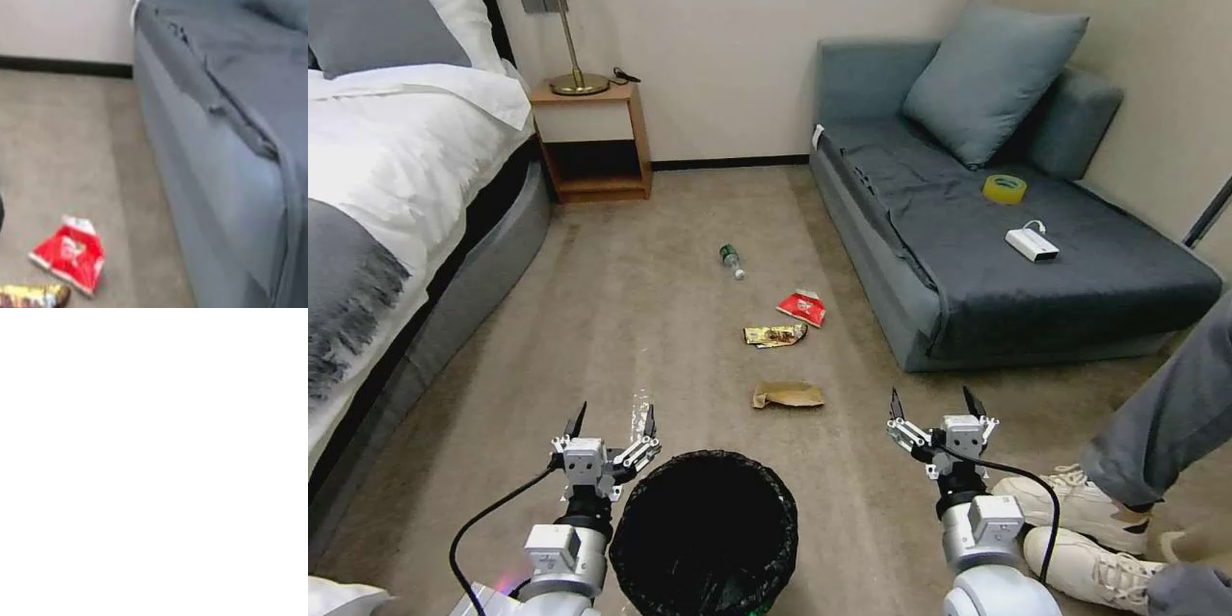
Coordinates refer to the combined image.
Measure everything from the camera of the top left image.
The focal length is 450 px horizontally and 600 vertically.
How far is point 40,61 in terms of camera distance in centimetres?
194.9

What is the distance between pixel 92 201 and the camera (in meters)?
1.124

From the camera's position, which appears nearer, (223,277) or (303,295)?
(303,295)

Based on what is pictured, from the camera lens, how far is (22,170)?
3.962ft

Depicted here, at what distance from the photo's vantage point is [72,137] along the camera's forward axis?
1433 millimetres

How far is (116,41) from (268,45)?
1.023 metres

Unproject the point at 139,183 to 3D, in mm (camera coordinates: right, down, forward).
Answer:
(-39, 62, 1226)

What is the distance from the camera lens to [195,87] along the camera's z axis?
0.823 metres

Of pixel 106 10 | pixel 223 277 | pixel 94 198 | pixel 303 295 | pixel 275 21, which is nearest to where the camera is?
pixel 303 295

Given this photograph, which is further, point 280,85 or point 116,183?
point 116,183

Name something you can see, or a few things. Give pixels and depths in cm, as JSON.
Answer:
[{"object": "sofa", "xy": [297, 182], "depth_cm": 51.1}]

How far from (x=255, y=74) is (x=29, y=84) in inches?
46.79

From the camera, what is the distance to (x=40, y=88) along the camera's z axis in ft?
5.845

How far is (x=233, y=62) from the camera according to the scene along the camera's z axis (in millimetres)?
897

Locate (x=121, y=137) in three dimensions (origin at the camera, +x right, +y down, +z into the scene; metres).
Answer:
(-0.107, -0.037, 1.475)

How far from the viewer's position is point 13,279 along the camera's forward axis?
846 millimetres

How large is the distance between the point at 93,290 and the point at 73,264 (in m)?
0.058

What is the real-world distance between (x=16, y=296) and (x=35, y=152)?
1.881ft
